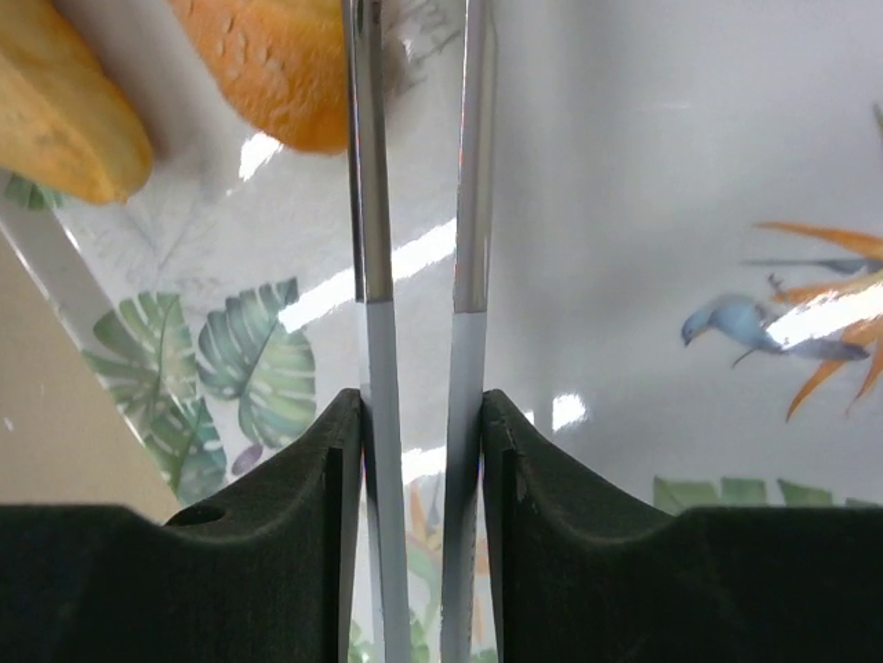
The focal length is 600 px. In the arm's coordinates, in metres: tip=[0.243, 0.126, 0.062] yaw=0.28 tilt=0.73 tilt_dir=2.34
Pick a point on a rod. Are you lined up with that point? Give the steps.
Rod: at (381, 511)
Going straight down, the gripper lands at: (480, 356)
Offset right in the image ≈ -0.001 m
Offset up in the image ≈ -0.019 m
Image right, in the arm's axes = (cos(yaw), sin(yaw)) = (cos(0.28), sin(0.28)) = (0.961, 0.276)
Image up, in the arm's axes = (-sin(yaw), cos(yaw)) = (-0.276, 0.961)
Move = offset right × image right + offset up × image up = -0.001 × (0.961, 0.276) + (-0.019) × (-0.276, 0.961) = (0.004, -0.019) m
Target = tip + move = (0.243, 0.126) + (0.004, -0.019) = (0.247, 0.107) m
Length of the move = √(0.004² + (-0.019)²) = 0.019 m
Lined up (within 0.02 m)? 0.019 < 0.02, so yes
